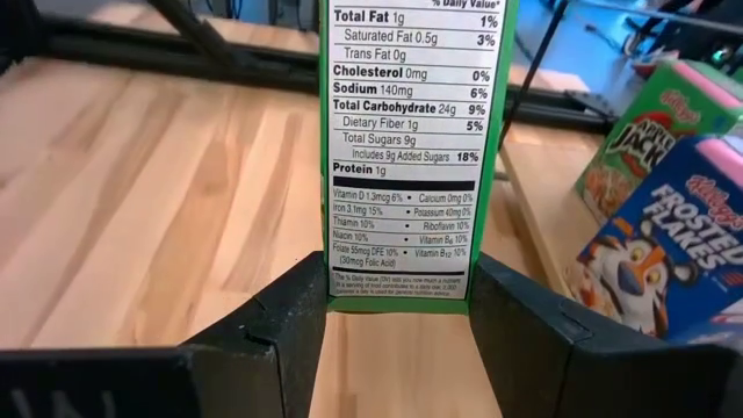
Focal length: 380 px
- the blue cereal box at (656, 272) vertical misalignment, end effector frame: 46 millimeters down.
- jaw tip to the green box at (416, 52) distance: 59 millimeters.
- fingertip plane to the blue cereal box at (656, 272): 76 millimeters.
